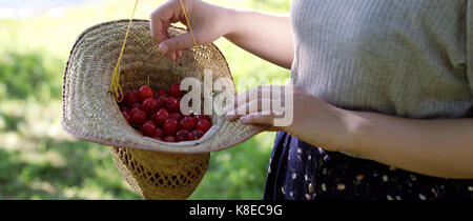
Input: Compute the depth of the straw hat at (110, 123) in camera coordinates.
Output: 114.8 centimetres
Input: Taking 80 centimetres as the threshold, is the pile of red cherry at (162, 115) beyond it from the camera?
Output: yes
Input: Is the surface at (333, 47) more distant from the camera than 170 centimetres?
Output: no
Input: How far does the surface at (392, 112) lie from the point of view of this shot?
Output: 109.3 centimetres
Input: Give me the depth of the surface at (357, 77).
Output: 107.7 centimetres
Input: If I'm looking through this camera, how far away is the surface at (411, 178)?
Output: 109.4 centimetres
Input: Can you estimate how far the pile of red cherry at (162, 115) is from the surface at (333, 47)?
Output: 35.2 centimetres
